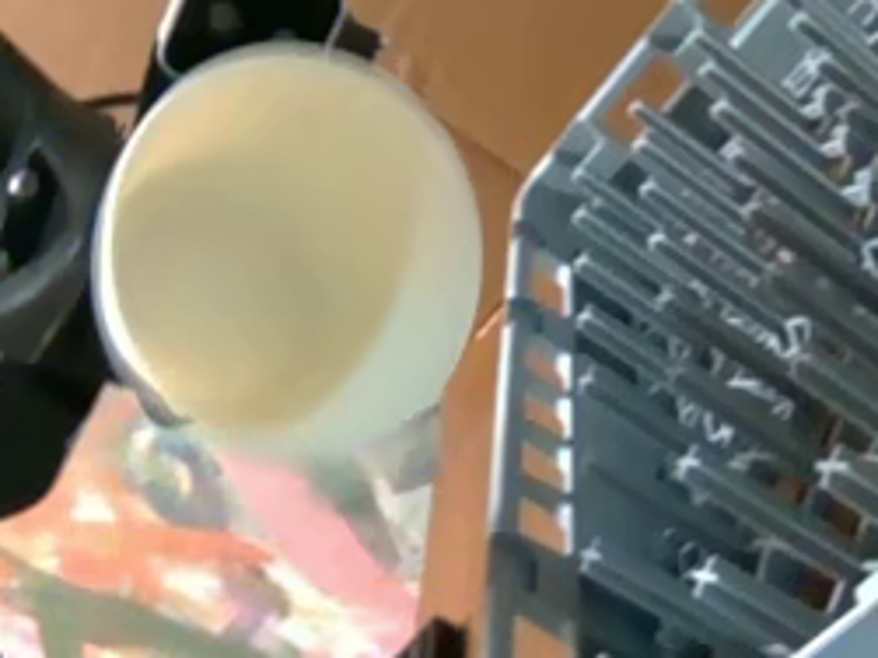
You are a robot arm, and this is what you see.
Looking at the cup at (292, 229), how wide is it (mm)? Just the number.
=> 83
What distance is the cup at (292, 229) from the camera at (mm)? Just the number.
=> 252
